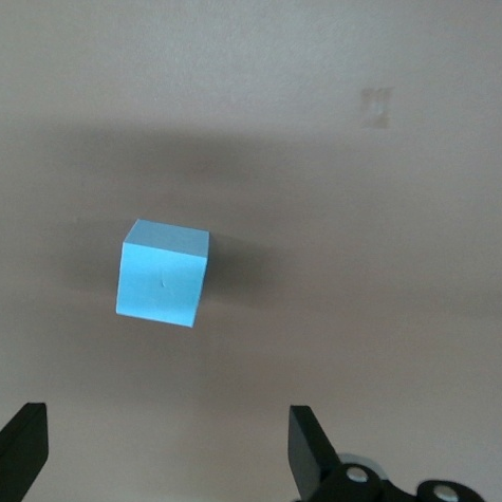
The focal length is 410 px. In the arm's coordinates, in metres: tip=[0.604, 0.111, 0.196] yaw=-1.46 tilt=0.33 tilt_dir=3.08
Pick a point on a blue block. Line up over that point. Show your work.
Blue block: at (163, 266)
Spot straight below the gripper: (192, 261)
Offset right in the image: about -0.022 m
Offset up in the image: about -0.005 m
Image right, in the arm's axes = (cos(yaw), sin(yaw)) = (cos(-1.46), sin(-1.46)) = (0.111, -0.994)
Image up, in the arm's axes = (-sin(yaw), cos(yaw)) = (0.994, 0.111)
Move = offset right * image right + offset up * image up = -0.022 * (0.111, -0.994) + (-0.005) * (0.994, 0.111) = (-0.007, 0.021) m
New position = tip + move = (0.604, 0.111) + (-0.007, 0.021) = (0.597, 0.132) m
Distance to move = sqrt((-0.007)^2 + 0.021^2) = 0.022 m
Lined up to begin with (within 0.02 m)? 0.022 >= 0.02, so no
